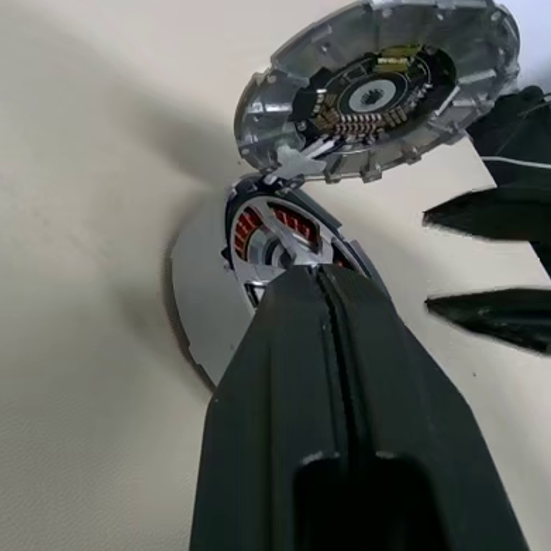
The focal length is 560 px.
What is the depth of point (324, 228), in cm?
21.5
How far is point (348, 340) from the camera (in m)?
0.071
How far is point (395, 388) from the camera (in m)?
0.065
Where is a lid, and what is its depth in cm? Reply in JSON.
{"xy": [379, 83], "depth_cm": 17.4}
